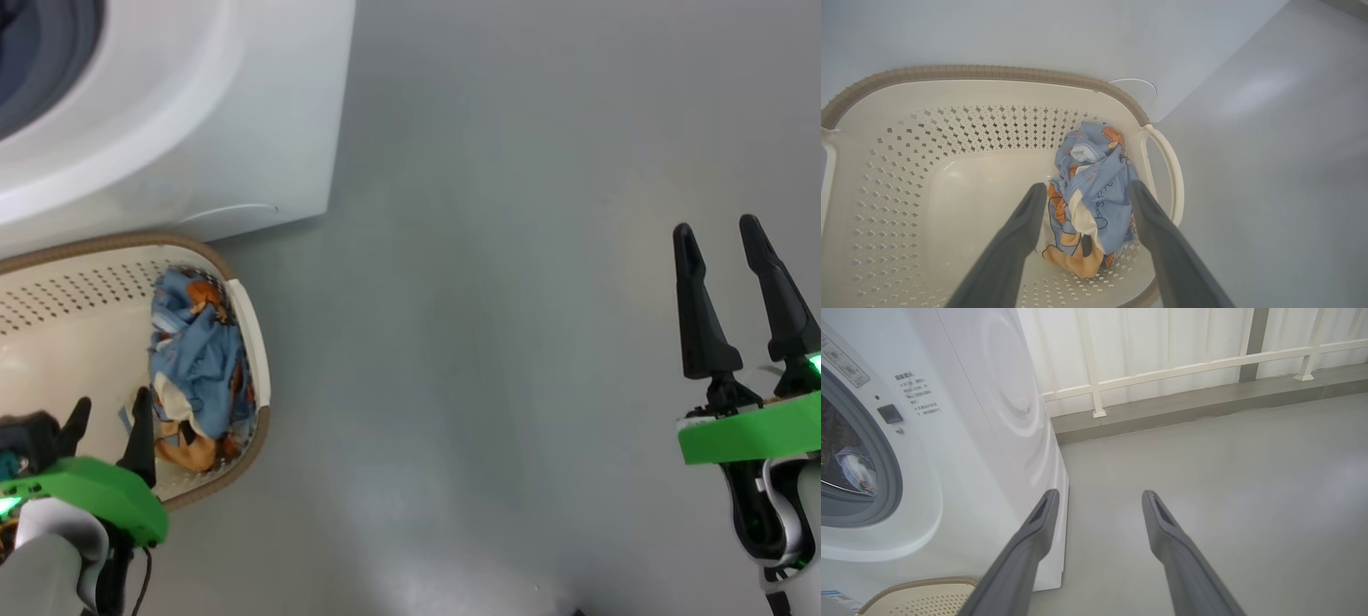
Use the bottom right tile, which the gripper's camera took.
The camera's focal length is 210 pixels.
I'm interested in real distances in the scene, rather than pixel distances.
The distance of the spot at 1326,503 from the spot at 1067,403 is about 113 cm.
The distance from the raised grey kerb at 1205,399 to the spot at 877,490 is 129 cm.
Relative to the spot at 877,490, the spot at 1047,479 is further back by 23 cm.
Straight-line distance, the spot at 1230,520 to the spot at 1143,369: 85 cm.
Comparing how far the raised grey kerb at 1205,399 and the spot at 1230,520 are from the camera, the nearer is the spot at 1230,520.
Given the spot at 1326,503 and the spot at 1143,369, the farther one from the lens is the spot at 1143,369.
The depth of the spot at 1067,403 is 119 cm.
